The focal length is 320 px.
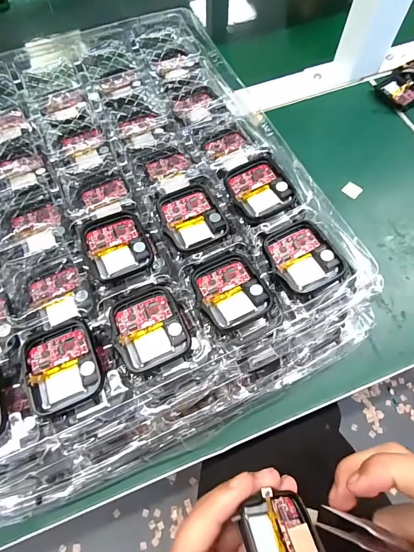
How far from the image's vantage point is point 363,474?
0.163m

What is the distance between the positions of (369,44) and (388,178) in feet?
0.518

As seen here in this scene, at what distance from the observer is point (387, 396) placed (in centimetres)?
90.2

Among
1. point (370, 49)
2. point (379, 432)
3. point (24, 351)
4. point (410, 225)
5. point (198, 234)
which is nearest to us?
point (24, 351)

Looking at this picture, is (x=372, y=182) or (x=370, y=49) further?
(x=370, y=49)

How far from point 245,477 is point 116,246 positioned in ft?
0.491

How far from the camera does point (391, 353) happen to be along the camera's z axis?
251 millimetres

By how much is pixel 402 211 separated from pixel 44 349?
1.052 feet

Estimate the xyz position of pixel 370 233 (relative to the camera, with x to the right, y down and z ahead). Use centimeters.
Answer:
(15.2, -4.0, 29.3)

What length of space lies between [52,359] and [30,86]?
0.220 m

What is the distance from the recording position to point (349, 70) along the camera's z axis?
1.199ft

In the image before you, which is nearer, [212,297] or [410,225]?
[212,297]

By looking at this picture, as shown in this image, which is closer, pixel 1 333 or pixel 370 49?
pixel 1 333

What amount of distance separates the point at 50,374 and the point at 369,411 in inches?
37.67

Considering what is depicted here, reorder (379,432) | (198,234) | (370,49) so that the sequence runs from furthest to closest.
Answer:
(379,432), (370,49), (198,234)

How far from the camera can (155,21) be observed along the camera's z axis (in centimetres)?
27.3

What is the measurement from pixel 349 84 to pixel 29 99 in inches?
13.53

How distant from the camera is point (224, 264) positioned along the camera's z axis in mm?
192

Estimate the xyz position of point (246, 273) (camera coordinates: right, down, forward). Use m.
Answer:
(0.023, -0.002, 0.188)

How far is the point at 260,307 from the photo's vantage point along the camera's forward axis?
7.01 inches

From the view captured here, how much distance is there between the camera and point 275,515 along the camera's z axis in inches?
6.55

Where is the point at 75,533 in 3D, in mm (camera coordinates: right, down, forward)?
(-323, 630, 772)

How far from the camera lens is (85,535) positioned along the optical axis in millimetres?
775
